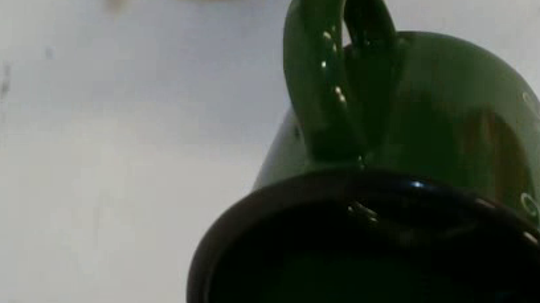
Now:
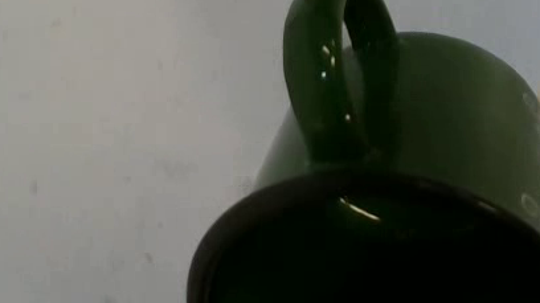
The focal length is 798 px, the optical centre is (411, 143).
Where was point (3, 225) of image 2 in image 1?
out of view
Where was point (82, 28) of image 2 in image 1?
[118, 295]
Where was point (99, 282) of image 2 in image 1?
out of view
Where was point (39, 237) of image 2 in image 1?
out of view
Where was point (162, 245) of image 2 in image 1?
out of view
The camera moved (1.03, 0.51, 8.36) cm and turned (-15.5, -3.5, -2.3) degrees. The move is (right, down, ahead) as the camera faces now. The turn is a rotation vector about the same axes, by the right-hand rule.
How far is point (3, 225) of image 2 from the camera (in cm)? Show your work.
In image 1: out of view, so can't triangulate
Depth by eye: about 31.6 cm
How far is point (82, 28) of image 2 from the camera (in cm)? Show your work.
In image 1: (118, 295)
Lens distortion: small
With the camera's turn undone = (118, 295) rotated by (15.5, 3.5, 2.3) degrees = (174, 66)
Parallax in x = 174 - 82 = 92 px
Pixels from centre = 174 - 411 = -237 px
Depth = (focal length * move right - pixels from centre * move ahead) / parallax = (798 * 1.03 - (-237) * 8.36) / 92 = (821.94 - (-1981.32)) / 92 = 2803.26 / 92 = 30.5 cm
